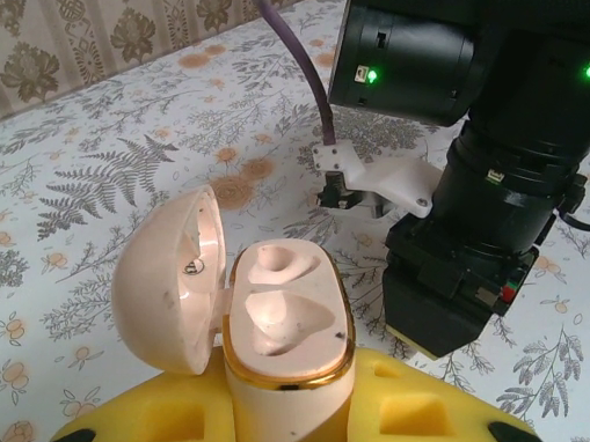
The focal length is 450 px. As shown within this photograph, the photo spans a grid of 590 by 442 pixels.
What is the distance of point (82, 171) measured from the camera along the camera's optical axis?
429 mm

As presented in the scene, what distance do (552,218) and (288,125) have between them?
30.4cm

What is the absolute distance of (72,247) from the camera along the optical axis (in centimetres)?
36.3

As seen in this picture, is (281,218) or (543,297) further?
(281,218)

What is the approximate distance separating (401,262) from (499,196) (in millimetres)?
65

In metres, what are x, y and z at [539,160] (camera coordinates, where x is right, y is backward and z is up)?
(0.109, -0.203, 0.027)

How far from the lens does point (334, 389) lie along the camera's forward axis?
0.067m

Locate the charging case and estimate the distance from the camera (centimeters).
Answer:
(284,326), 8.0 centimeters

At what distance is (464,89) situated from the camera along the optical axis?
187mm

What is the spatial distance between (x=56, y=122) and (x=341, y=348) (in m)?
0.515

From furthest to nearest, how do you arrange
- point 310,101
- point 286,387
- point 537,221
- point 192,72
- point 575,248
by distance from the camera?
point 192,72
point 310,101
point 575,248
point 537,221
point 286,387

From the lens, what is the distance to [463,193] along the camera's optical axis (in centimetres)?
22.6

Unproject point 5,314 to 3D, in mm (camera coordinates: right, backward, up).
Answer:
(-209, -318, -67)

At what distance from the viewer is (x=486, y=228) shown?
0.226 metres

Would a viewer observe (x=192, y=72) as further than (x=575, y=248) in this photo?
Yes

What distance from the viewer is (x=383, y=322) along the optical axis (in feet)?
1.053

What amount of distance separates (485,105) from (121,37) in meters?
0.528

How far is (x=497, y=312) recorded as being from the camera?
0.226 metres
